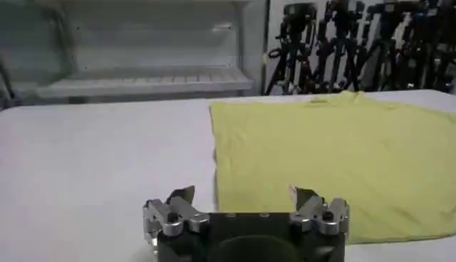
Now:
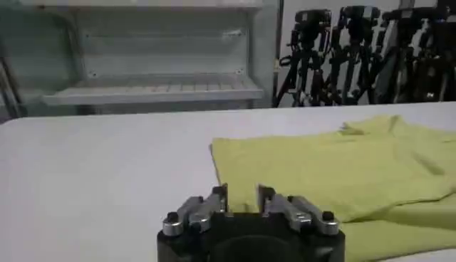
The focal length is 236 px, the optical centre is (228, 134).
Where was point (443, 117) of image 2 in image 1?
[414, 103]
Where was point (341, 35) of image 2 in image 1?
[327, 28]
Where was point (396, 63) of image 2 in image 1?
[380, 55]
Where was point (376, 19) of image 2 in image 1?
[361, 12]
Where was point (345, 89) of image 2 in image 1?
[332, 80]
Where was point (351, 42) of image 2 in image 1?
[337, 35]
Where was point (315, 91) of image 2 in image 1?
[302, 82]
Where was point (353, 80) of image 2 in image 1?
[340, 72]
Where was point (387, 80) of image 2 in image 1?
[372, 72]
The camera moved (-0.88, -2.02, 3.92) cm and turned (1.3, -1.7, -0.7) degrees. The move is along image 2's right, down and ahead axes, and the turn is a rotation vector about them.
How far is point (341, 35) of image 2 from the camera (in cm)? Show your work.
Match in image 1: (327, 28)
Lens distortion: small
Without the rotation = (327, 28) rotated by (-1.3, 1.7, 0.7) degrees = (336, 34)
Shift in x = 336 - 341 = -5 px, too small to triangulate
Depth by eye: about 126.0 cm
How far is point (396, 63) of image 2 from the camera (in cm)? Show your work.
Match in image 1: (380, 55)
Lens distortion: small
Without the rotation = (380, 55) rotated by (-1.3, 1.7, 0.7) degrees = (390, 61)
Shift in x = 390 - 396 = -6 px, too small to triangulate
Depth by eye: about 123.8 cm
